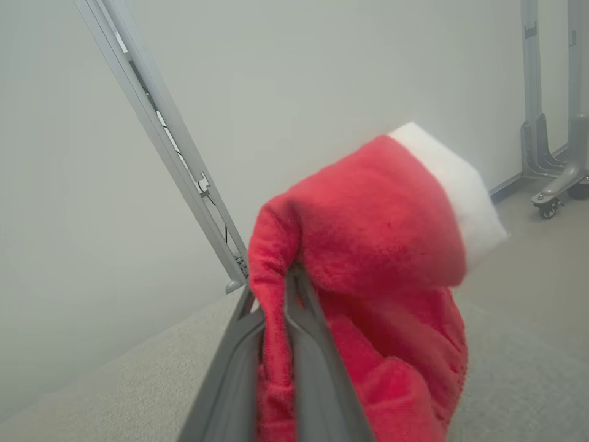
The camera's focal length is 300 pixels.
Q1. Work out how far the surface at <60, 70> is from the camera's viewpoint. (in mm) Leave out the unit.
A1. 507

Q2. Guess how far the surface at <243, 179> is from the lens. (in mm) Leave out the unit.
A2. 677

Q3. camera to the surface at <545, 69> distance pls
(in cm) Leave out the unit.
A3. 88.4

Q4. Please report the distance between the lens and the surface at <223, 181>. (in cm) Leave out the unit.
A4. 66.0

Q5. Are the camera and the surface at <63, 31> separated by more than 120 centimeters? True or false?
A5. false

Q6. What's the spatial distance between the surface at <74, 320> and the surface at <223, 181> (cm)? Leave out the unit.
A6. 43.1

